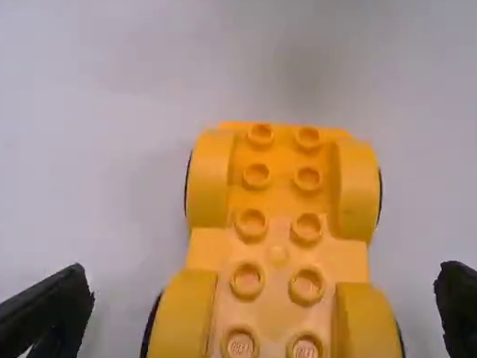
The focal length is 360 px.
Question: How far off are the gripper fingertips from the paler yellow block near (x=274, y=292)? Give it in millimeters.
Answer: ~4 millimeters

